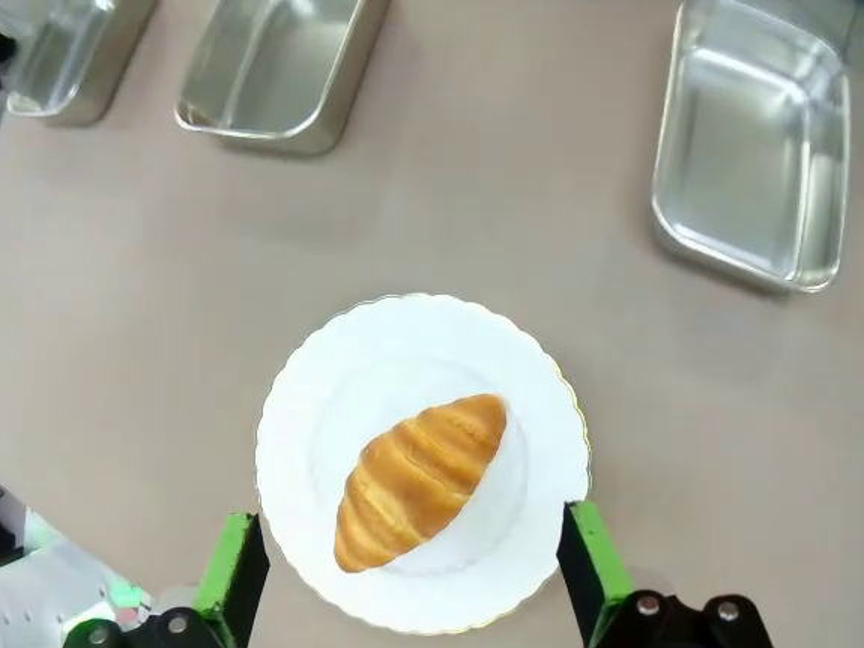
<question>What does the bread measure across?
1. 2.5 cm
2. 4.1 cm
3. 6.7 cm</question>
<answer>3</answer>
<question>How long do you think the bread is?
1. 8.7 cm
2. 12.3 cm
3. 6.2 cm</question>
<answer>2</answer>
<question>Give me the depth of the bread.
1. 14.3 cm
2. 30.7 cm
3. 6.7 cm
4. 3.1 cm</question>
<answer>2</answer>
